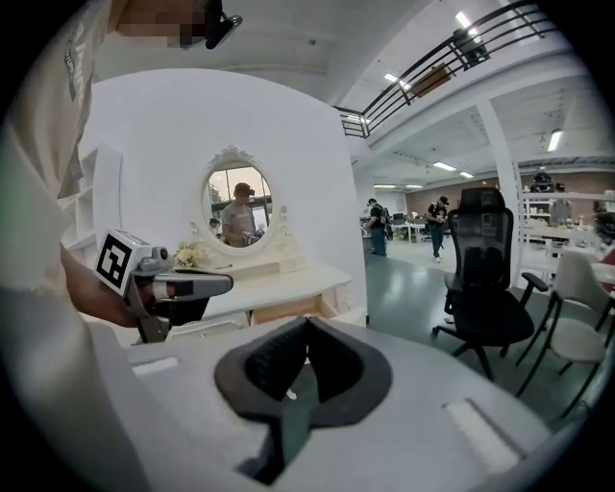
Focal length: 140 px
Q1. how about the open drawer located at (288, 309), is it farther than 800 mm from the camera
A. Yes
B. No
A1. B

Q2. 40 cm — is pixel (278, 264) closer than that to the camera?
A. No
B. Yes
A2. A

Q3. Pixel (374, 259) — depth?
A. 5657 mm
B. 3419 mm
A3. B

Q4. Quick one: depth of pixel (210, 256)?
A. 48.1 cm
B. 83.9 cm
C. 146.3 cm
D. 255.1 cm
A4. B

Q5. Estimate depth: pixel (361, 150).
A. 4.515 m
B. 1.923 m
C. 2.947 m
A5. C

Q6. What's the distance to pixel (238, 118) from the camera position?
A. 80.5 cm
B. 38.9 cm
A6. A

